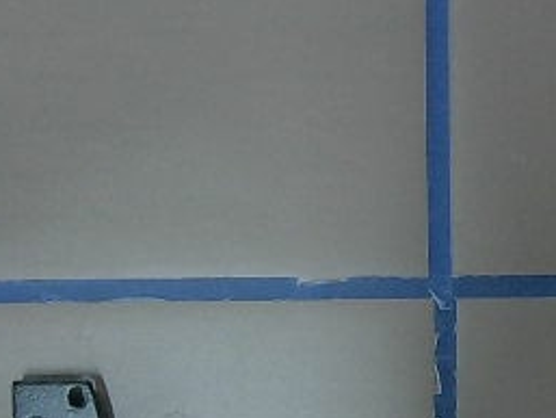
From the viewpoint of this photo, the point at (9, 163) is 46 cm away.
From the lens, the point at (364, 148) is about 44 cm away.
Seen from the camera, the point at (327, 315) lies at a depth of 43 cm.
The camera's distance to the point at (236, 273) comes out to 44 cm.
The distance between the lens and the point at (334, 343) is 43 cm.
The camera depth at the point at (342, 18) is 44 cm.
